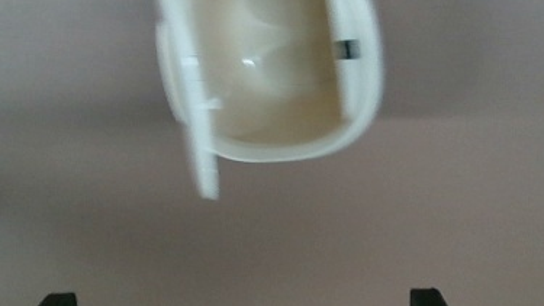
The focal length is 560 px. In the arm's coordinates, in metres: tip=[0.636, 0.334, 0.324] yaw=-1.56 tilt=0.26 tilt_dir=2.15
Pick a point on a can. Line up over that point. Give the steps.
Can: at (354, 54)
Going straight down, the gripper lands at: (359, 54)
Error right in the image: about 0.009 m
Error up in the image: about 0.026 m
Image right, in the arm's axes = (cos(yaw), sin(yaw)) = (cos(-1.56), sin(-1.56)) = (0.011, -1.000)
Image up, in the arm's axes = (-sin(yaw), cos(yaw)) = (1.000, 0.011)
Move = error right * image right + error up * image up = 0.009 * (0.011, -1.000) + 0.026 * (1.000, 0.011) = (0.026, -0.009) m
Target = tip + move = (0.636, 0.334) + (0.026, -0.009) = (0.662, 0.325) m
Distance to move = sqrt(0.026^2 + (-0.009)^2) = 0.028 m
Lined up to begin with (within 0.02 m)? 0.028 >= 0.02, so no
